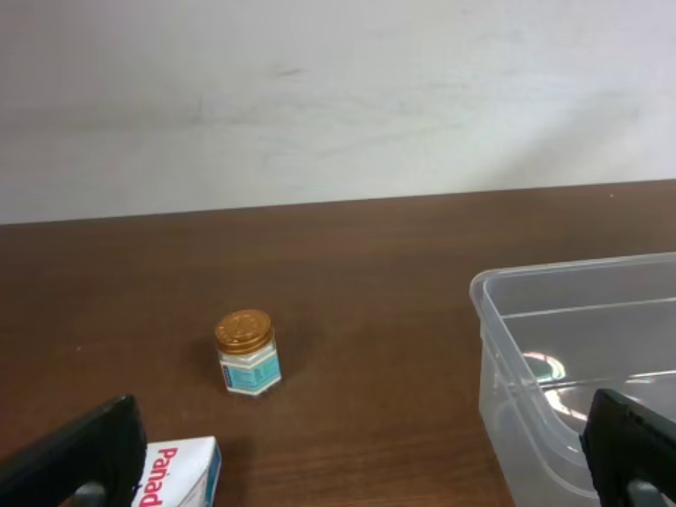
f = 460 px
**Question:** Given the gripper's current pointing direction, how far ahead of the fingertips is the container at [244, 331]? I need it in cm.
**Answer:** 18.3 centimetres

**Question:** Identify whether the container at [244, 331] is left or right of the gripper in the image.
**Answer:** left

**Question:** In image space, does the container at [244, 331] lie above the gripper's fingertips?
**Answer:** yes

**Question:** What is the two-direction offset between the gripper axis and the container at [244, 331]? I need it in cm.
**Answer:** 8.4 centimetres to the left, then 11.0 centimetres down

